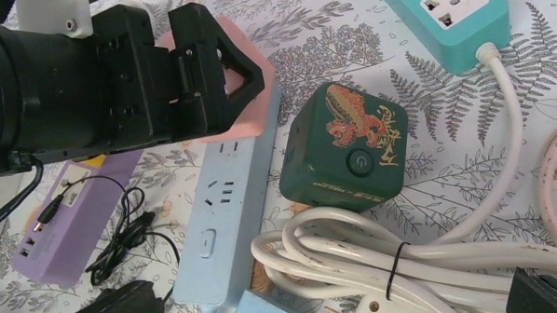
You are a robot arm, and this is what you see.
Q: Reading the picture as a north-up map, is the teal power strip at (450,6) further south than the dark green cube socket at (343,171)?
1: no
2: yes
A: 1
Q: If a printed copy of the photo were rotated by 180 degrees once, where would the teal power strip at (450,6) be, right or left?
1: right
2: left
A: 2
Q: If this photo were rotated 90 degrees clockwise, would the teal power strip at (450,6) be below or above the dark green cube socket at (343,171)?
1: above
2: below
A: 2
